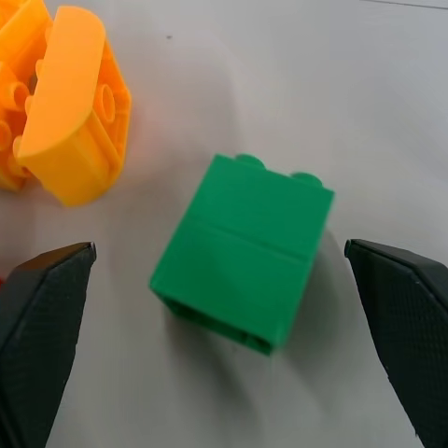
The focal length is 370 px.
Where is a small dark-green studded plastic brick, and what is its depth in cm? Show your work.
Pixel: (242, 253)
Edge pixels: (184, 216), (309, 275)
Size in the image = sqrt((309 - 184)^2 + (275 - 216)^2) = 138 px
True size ≈ 3.2 cm
Distance from the camera = focal length * true size / size in the image = 370 * 3.2 / 138 = 8.6 cm
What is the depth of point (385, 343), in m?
0.080
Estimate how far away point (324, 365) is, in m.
0.091
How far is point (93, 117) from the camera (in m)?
0.097
